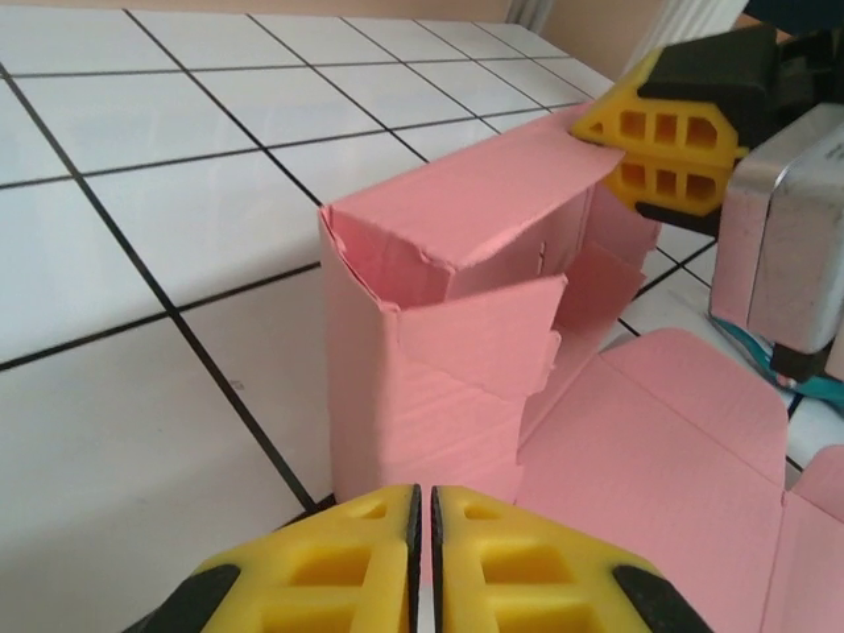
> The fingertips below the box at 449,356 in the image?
Yes.
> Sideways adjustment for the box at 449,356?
0.2 inches to the right.
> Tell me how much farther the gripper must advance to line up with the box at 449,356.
1.0 inches.
